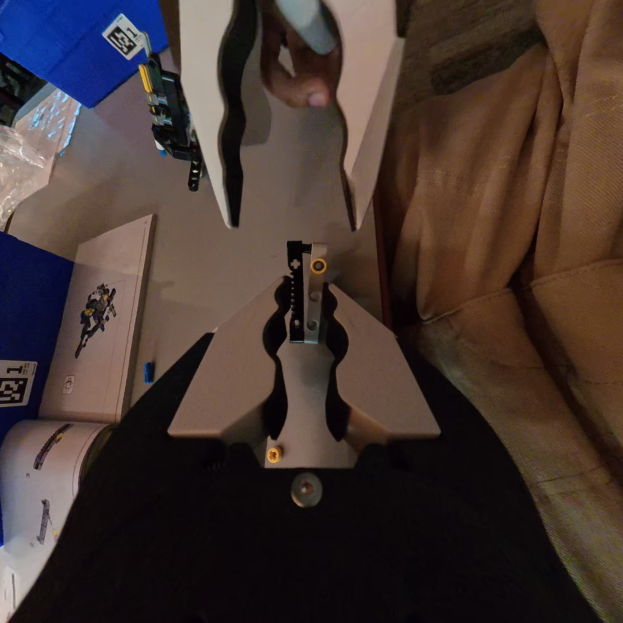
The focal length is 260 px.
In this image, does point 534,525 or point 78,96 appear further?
point 78,96

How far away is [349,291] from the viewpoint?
0.150 meters

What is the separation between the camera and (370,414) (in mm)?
68

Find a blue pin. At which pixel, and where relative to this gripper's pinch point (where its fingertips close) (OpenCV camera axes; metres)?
(148, 371), offset (-0.125, 0.060, 0.048)

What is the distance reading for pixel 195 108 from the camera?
0.114 metres

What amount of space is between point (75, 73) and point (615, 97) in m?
0.537

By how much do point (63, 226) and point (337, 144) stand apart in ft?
1.215

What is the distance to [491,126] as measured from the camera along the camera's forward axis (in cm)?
14.8

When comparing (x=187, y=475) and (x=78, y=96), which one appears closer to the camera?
(x=187, y=475)

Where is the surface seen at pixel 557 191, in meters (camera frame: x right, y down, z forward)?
(0.115, -0.056, 0.122)

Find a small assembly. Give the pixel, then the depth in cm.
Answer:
(313,302), 13.5 cm

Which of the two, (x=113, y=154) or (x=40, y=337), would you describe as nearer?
(x=40, y=337)

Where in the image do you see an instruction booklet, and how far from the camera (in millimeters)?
[102, 317], 244 millimeters

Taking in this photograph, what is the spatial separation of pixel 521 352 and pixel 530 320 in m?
0.019

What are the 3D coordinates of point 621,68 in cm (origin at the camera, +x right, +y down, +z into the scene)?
(12.6, -9.8, 10.6)

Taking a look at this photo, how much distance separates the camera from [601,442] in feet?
0.350

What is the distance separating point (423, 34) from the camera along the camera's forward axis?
3.385 ft

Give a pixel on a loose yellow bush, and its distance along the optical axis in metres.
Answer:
(275, 455), 0.143 metres

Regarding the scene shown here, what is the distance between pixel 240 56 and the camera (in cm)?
11.4

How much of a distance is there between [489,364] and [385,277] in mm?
64

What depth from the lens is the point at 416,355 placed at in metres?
0.087
